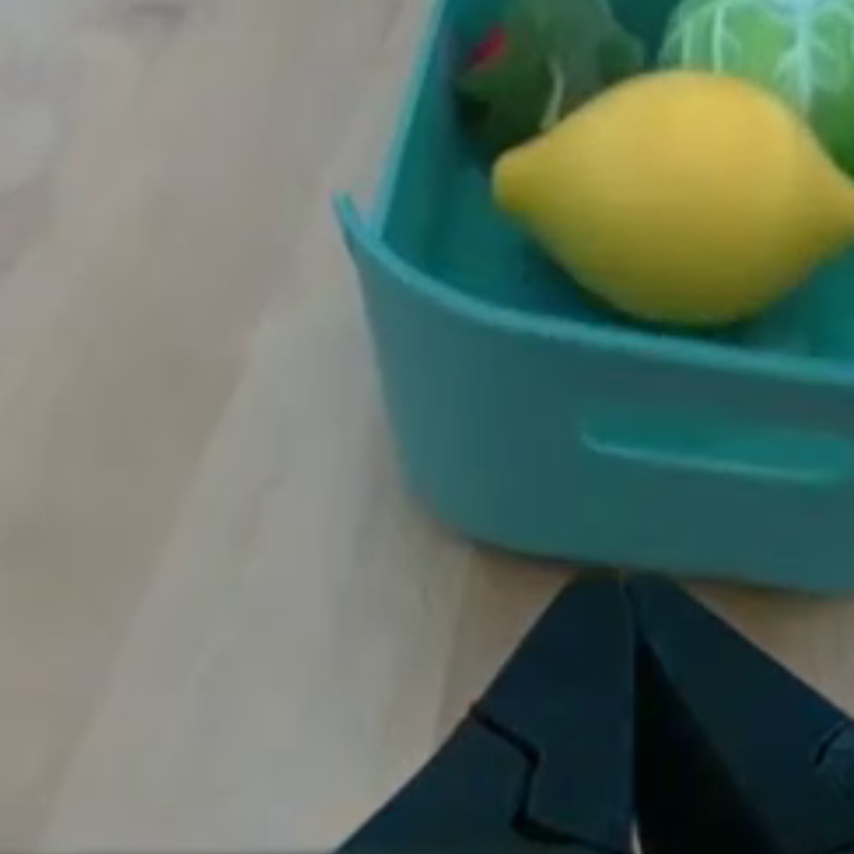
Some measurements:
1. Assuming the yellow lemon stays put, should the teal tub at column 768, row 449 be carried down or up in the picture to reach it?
up
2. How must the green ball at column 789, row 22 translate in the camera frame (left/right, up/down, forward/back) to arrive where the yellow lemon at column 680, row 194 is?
left by 0.024 m, then down by 0.038 m, then back by 0.026 m
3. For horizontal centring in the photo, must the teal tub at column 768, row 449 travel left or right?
left
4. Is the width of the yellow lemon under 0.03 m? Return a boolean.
false
